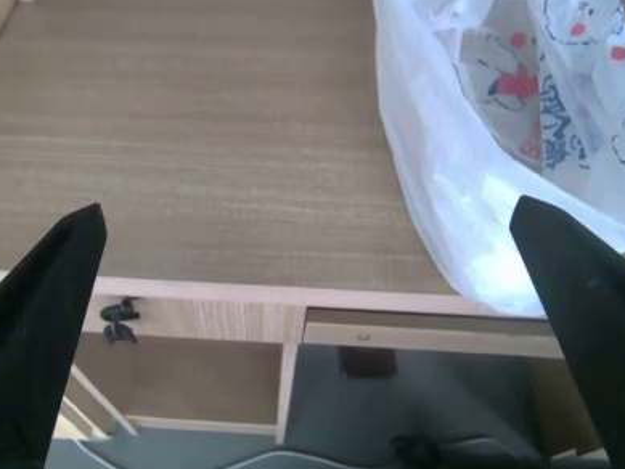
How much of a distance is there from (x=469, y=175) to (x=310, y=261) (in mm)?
129

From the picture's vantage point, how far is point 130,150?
0.433 metres

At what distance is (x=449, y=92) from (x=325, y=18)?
26.9 centimetres

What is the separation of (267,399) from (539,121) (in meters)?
0.624

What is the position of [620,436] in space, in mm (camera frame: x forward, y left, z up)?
(97, -52, -34)

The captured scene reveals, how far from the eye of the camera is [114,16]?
0.530m

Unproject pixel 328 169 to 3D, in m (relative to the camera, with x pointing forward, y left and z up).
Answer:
(0.440, -0.011, 0.052)

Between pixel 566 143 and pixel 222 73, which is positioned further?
pixel 222 73

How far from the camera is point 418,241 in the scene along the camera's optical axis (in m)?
0.408

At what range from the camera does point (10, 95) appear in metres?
0.457

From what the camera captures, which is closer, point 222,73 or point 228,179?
point 228,179

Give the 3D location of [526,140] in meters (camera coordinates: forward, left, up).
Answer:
(0.466, -0.173, 0.077)

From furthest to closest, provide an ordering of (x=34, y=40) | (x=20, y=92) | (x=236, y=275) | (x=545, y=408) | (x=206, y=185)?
1. (x=545, y=408)
2. (x=34, y=40)
3. (x=20, y=92)
4. (x=206, y=185)
5. (x=236, y=275)

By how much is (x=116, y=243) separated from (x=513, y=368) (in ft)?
3.081

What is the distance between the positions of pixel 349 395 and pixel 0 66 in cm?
81.1

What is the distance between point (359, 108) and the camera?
48.3 centimetres

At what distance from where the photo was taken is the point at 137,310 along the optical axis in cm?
43.2

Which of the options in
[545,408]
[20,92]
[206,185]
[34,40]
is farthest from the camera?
[545,408]

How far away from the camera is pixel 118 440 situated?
3.110 feet

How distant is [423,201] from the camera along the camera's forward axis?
37.6 centimetres

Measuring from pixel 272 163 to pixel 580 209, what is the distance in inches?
8.98

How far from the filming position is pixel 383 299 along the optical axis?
388 millimetres

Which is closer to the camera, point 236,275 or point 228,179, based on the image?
point 236,275
